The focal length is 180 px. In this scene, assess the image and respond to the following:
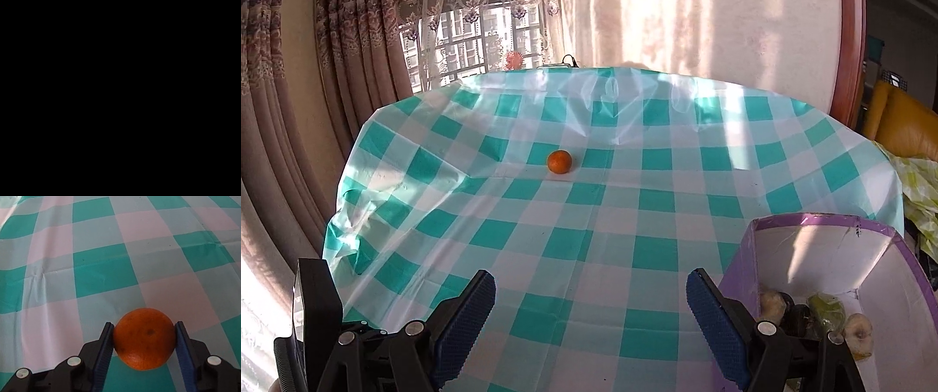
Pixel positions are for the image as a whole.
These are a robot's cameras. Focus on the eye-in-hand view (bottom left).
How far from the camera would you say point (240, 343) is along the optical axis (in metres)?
0.12

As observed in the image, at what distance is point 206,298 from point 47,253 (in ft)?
0.56

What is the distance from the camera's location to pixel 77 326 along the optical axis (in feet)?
0.46

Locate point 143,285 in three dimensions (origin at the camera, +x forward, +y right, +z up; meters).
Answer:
(0.157, 0.020, 0.007)

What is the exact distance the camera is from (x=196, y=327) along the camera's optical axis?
0.438 ft

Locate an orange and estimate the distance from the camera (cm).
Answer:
(144, 338), 10.0 cm

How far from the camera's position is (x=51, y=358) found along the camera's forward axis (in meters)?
0.13

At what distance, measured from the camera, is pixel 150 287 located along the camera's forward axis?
155 millimetres

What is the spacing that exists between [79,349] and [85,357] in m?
0.04

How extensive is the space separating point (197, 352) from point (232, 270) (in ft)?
0.41

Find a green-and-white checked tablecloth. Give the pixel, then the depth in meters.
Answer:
(102,255), 0.178 meters

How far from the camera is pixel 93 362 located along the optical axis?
83 millimetres

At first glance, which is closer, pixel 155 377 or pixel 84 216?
pixel 155 377

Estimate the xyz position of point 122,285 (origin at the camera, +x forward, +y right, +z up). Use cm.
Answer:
(15.8, 0.1, 0.7)

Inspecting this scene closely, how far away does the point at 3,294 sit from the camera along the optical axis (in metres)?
0.16

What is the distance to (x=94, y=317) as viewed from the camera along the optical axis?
0.14m

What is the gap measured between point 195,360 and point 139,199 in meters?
0.23

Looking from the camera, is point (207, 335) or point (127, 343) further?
point (207, 335)

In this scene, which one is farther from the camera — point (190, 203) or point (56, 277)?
point (190, 203)
